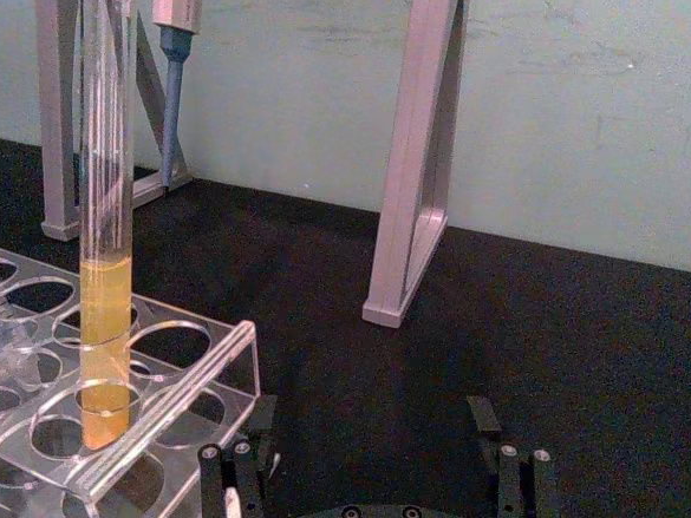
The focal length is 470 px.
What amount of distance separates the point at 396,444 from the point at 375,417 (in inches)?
0.74

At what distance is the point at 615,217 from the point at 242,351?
343 millimetres

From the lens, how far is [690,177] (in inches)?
14.06

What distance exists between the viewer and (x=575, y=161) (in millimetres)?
381

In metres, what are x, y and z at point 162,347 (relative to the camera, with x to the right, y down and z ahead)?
(-0.109, 0.053, 0.277)

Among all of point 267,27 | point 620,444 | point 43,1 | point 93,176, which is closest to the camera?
point 93,176

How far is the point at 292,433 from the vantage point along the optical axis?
0.743 feet

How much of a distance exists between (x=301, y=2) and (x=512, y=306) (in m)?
0.311

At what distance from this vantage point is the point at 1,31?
543 mm

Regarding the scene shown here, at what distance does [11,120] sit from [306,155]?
423 millimetres

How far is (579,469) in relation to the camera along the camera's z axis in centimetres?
21.4

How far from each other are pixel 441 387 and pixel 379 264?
8.3cm

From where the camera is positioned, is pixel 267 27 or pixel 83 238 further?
pixel 267 27

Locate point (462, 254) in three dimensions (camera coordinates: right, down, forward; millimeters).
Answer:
(98, -4, 390)

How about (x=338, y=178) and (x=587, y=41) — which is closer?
(x=587, y=41)

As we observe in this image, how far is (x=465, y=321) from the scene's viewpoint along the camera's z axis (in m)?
0.309

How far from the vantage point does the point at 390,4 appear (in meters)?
0.382

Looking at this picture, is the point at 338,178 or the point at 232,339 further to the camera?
the point at 338,178

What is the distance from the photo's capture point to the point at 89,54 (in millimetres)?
156

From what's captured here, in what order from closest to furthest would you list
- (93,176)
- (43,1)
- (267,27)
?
(93,176) < (43,1) < (267,27)

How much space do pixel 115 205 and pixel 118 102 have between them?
0.038 metres

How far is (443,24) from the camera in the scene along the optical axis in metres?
0.247

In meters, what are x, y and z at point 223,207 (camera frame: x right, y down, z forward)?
(-0.118, -0.051, 0.455)
